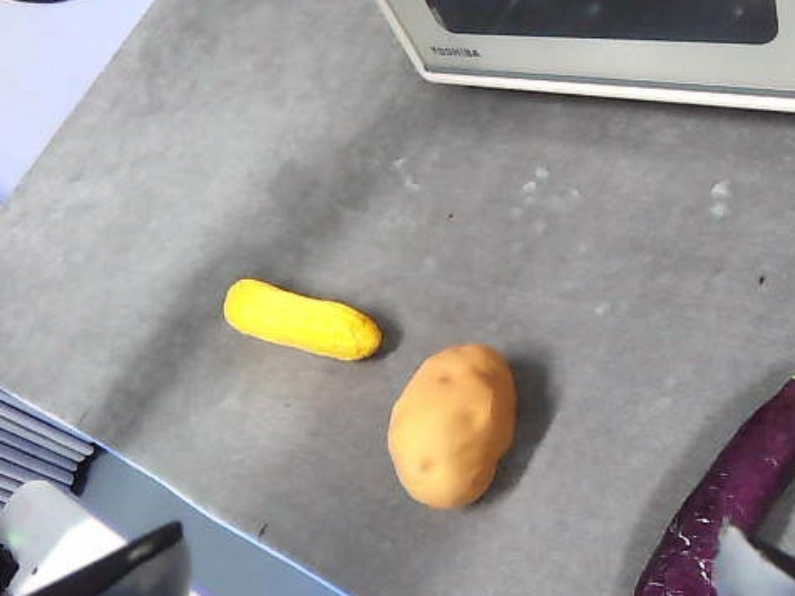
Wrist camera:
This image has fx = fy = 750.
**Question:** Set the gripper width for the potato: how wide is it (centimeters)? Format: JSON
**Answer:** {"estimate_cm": 6.8}

